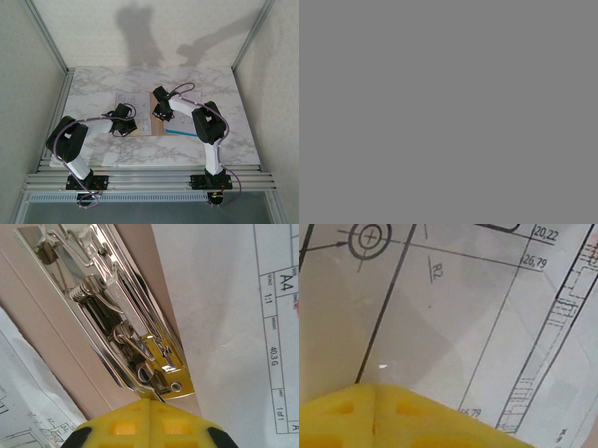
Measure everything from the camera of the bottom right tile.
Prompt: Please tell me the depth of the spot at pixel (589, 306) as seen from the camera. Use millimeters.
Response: It's 122 millimeters away.

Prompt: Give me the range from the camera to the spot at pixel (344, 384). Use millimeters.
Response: About 84 millimeters from the camera.

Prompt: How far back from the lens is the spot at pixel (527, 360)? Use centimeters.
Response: Somewhere near 12 centimeters.

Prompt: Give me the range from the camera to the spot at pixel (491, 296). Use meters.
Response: Depth: 0.10 meters.

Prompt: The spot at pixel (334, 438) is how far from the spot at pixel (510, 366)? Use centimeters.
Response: About 5 centimeters apart.

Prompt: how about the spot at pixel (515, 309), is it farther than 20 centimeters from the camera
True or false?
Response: False

